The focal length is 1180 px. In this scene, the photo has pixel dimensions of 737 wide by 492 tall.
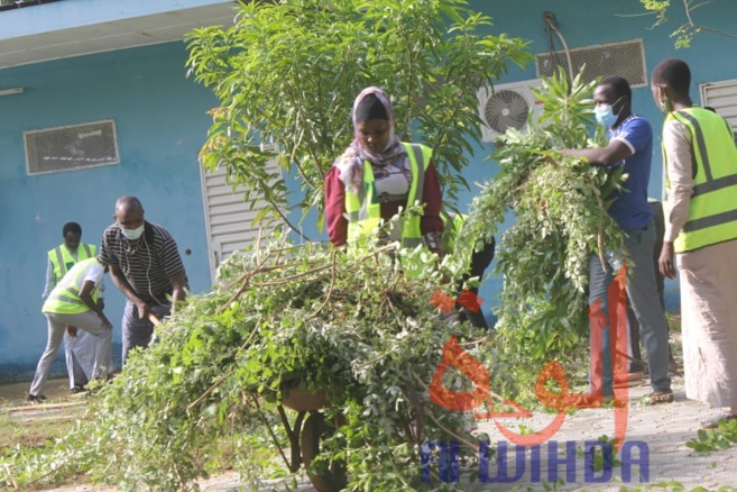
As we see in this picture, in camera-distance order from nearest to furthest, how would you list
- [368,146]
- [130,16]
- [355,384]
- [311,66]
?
[355,384] → [368,146] → [311,66] → [130,16]

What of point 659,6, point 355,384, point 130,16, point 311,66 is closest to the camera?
point 355,384

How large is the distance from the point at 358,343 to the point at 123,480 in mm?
1148

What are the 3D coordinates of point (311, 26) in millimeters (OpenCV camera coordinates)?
(-342, -1312, 7082)

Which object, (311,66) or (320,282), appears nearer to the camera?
(320,282)

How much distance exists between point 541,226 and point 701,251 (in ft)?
2.96

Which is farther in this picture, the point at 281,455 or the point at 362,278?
the point at 281,455

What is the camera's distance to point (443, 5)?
23.0 feet

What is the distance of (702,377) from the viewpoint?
586 cm

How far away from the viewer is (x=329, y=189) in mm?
5824

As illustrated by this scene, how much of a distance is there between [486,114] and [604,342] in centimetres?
602

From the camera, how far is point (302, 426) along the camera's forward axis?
546cm

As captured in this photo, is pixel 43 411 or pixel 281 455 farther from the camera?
pixel 43 411

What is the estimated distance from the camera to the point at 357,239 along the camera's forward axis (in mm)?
5117

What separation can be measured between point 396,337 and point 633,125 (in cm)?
245

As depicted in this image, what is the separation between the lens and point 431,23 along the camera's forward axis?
6.94 m

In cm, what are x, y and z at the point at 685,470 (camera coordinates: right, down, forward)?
(134, 95, 500)

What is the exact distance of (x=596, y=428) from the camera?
20.6 feet

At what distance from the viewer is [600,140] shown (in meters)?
6.45

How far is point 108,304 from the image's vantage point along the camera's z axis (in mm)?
13891

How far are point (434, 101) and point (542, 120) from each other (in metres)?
0.96

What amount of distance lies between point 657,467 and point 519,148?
200 cm

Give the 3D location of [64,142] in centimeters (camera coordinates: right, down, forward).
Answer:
(-365, -124, 1420)
